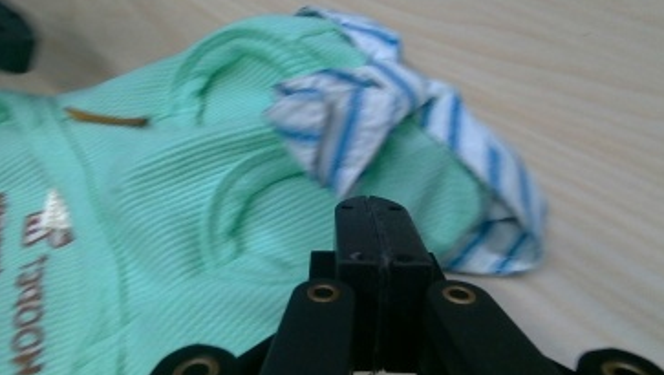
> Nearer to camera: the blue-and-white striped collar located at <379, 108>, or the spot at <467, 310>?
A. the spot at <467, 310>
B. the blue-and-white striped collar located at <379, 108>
A
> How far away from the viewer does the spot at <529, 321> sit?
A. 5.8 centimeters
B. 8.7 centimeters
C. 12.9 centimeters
C
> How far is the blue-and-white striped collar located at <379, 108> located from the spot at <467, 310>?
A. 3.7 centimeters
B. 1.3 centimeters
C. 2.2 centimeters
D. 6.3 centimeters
D
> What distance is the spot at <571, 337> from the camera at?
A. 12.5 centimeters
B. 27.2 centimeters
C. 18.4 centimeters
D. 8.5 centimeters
A
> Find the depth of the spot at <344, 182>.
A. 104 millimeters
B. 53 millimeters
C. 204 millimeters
A
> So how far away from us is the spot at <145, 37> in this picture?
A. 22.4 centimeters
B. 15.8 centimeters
A
